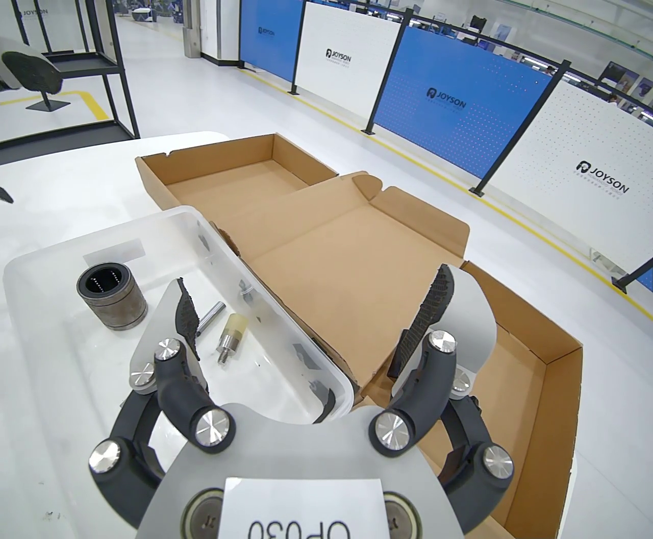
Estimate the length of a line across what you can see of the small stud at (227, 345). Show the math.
True size ≈ 5.9 cm
Endpoints: (220, 363), (240, 315)
Size in the image = √((240 − 220)² + (363 − 315)²) = 52 px
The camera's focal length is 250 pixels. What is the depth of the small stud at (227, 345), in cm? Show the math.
Distance from the camera = focal length × true size / size in the image = 250 × 5.9 / 52 = 28.4 cm
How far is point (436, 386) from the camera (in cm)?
7.0
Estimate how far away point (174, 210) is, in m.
0.309
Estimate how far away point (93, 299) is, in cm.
24.8
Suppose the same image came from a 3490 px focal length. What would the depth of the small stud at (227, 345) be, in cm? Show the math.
Distance from the camera = focal length × true size / size in the image = 3490 × 5.9 / 52 = 396.0 cm
